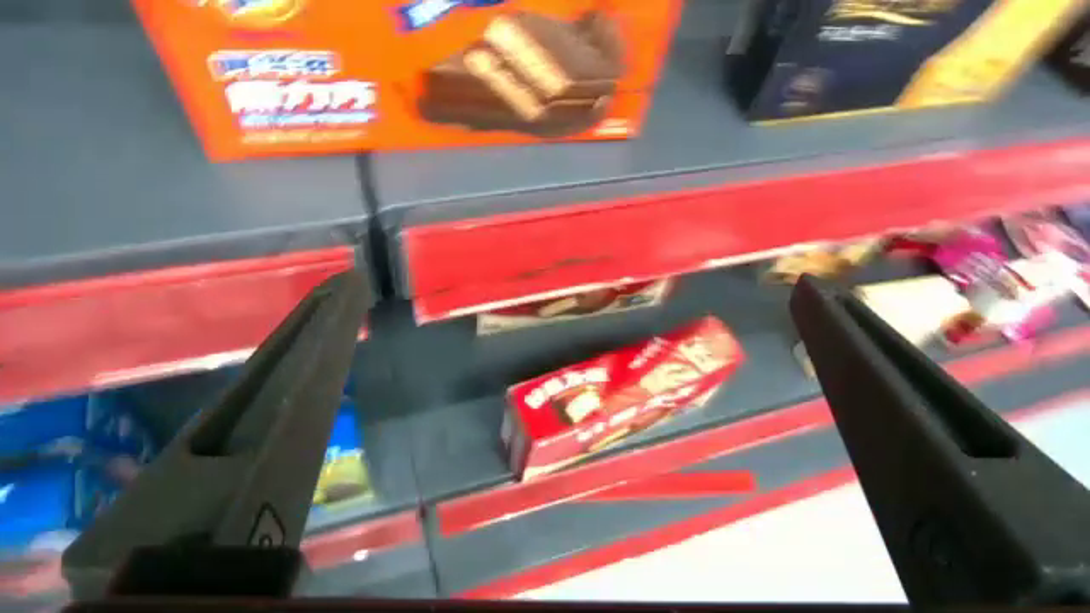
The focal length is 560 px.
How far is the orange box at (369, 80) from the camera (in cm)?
19.8
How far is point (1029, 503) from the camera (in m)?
0.068
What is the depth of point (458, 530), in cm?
55.1
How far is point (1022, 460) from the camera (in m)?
0.074
